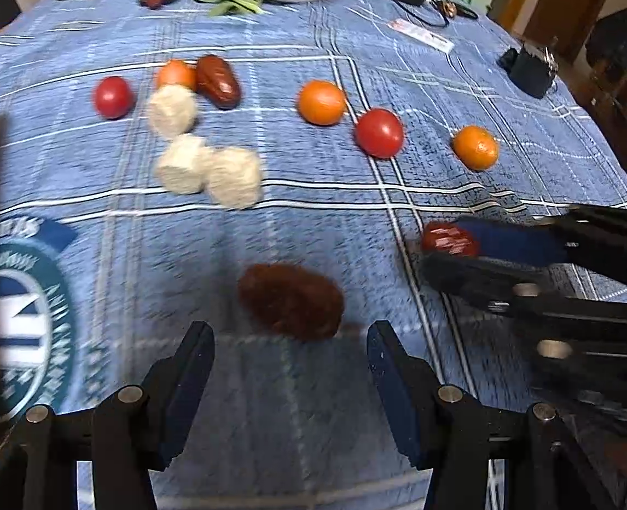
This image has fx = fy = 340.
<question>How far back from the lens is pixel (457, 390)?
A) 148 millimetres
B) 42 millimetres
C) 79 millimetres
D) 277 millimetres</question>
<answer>C) 79 millimetres</answer>
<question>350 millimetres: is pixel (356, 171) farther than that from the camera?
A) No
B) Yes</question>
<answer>A) No</answer>
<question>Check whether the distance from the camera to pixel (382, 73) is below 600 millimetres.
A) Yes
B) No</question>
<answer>A) Yes</answer>
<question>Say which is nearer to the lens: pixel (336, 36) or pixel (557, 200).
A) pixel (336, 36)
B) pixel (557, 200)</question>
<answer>B) pixel (557, 200)</answer>
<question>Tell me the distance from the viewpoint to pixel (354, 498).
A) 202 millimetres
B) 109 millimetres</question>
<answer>B) 109 millimetres</answer>
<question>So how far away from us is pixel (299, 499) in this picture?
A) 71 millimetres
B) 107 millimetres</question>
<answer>B) 107 millimetres</answer>
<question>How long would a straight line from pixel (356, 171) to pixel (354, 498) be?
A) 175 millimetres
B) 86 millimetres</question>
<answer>A) 175 millimetres</answer>
